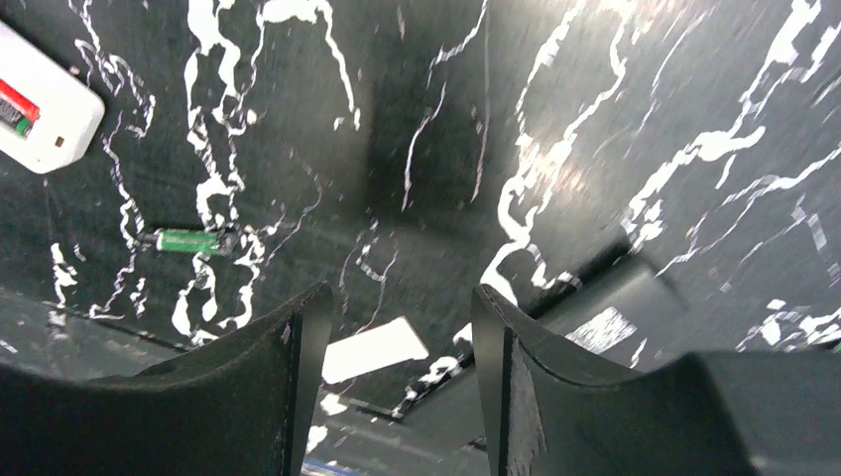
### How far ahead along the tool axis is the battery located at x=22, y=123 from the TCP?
Approximately 5.9 centimetres.

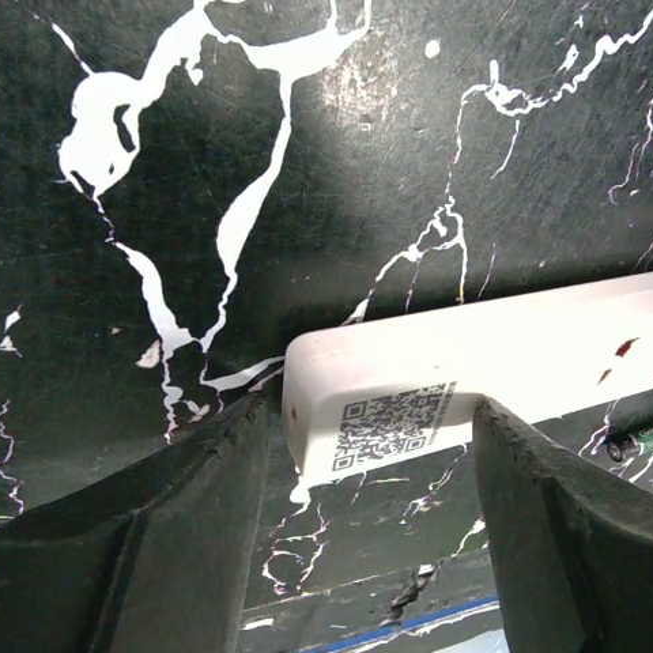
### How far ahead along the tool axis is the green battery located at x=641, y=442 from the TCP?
Approximately 4.5 centimetres.

